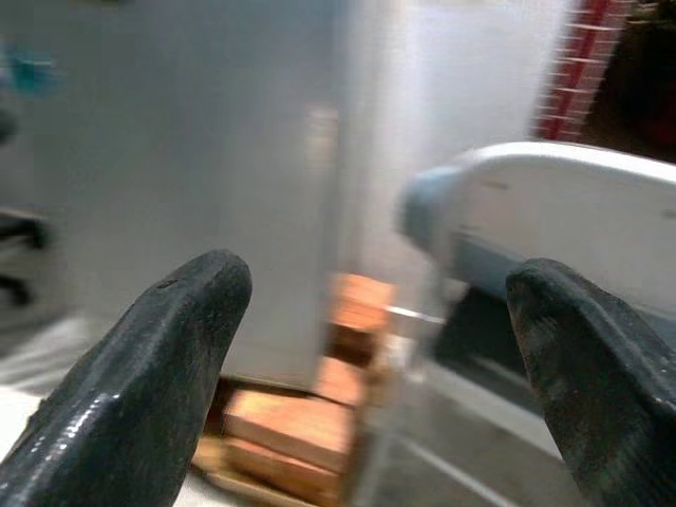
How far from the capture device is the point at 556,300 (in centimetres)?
8.0

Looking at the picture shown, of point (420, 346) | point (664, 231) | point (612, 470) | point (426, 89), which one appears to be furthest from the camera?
point (426, 89)

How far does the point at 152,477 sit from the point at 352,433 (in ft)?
2.566

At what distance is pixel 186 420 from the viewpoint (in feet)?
0.237

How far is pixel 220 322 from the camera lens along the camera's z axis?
0.282ft

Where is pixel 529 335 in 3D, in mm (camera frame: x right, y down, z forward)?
(41, 18, 90)

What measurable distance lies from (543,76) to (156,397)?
92.2 cm

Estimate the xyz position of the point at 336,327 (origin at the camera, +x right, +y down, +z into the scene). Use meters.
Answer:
(-0.001, 0.174, 0.935)

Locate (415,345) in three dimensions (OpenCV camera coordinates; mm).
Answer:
(119, 147, 644)

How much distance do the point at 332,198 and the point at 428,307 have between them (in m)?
0.229

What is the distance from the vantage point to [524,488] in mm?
842

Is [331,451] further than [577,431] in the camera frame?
Yes

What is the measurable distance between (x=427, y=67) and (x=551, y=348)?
0.872m

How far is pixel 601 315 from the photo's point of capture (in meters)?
0.071

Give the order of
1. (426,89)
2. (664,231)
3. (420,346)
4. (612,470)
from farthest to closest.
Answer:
(426,89) → (420,346) → (664,231) → (612,470)

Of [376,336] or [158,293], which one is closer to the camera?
[158,293]

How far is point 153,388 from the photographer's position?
0.061 metres

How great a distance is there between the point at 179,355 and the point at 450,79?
0.897 meters

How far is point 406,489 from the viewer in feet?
2.738

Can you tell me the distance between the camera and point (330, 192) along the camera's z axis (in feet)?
1.762

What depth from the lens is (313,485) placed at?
75.8cm

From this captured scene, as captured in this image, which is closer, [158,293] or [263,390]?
[158,293]

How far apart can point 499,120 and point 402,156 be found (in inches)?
8.19
